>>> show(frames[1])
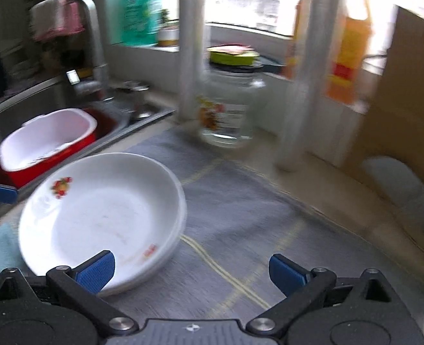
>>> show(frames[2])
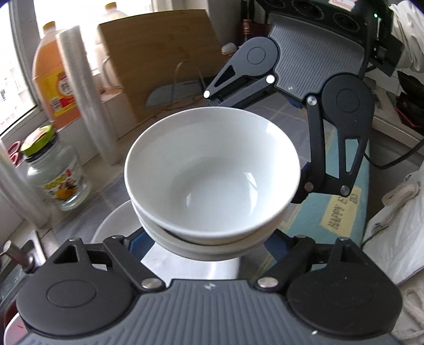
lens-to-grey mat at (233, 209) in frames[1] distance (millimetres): 293
